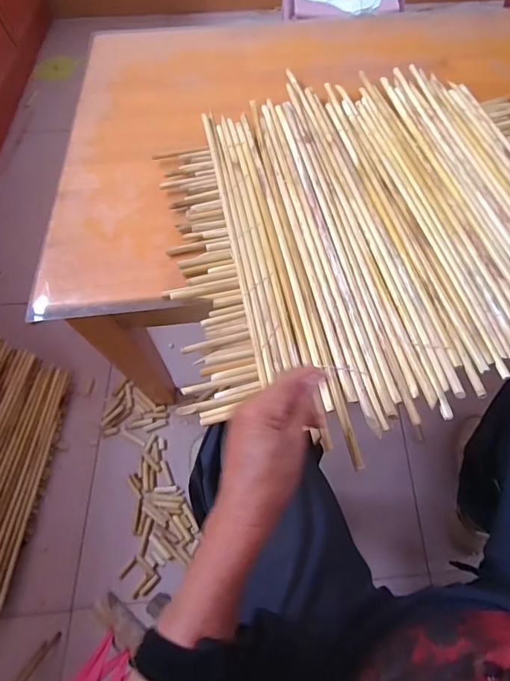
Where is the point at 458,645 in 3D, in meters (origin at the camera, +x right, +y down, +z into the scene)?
(0.157, 0.225, 0.351)

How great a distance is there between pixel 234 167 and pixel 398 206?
229 millimetres

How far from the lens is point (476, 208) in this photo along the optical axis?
52.3 cm

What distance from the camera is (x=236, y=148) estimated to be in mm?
610

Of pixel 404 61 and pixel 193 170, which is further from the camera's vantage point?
pixel 404 61

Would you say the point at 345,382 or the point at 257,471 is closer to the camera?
the point at 257,471

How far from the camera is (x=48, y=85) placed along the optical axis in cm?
132.1

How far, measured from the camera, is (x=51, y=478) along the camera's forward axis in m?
0.915

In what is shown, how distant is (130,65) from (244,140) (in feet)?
0.924

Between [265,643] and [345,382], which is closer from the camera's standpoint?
[265,643]

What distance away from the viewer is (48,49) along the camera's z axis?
1.439m

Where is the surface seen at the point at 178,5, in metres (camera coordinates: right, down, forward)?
(-0.262, -1.200, 1.501)

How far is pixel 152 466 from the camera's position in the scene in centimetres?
89.9

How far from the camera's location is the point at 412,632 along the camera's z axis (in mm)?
370

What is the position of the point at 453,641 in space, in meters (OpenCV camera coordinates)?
(0.155, 0.224, 0.353)

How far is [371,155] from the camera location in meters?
0.582

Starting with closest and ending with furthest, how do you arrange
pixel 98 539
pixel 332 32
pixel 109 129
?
pixel 109 129 → pixel 332 32 → pixel 98 539

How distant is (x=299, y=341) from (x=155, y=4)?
1.615 meters

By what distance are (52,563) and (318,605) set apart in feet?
1.981

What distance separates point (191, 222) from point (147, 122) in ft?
0.719

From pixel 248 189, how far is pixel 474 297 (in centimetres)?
31.6

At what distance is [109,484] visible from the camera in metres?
0.900

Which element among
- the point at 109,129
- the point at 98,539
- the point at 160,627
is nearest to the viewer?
the point at 160,627
